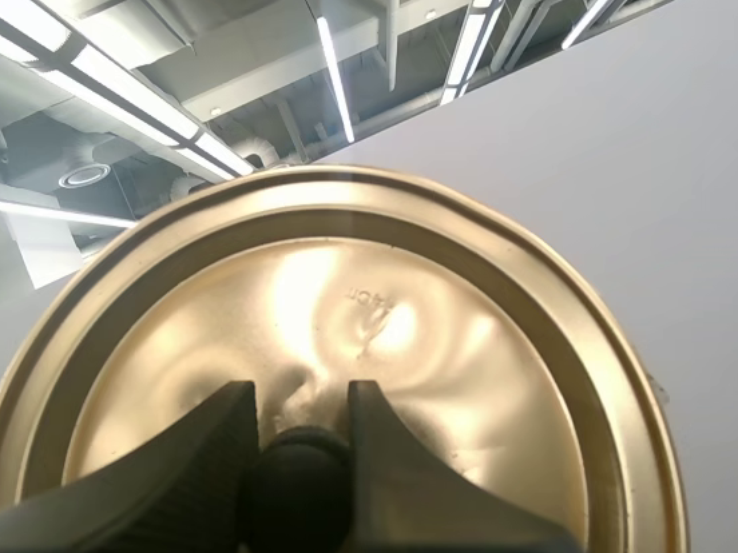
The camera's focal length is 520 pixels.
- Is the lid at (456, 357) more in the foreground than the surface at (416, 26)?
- Yes.
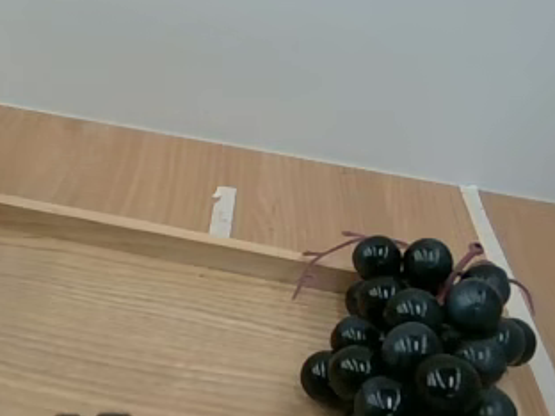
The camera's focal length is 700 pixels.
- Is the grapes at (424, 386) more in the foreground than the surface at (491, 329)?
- Yes.
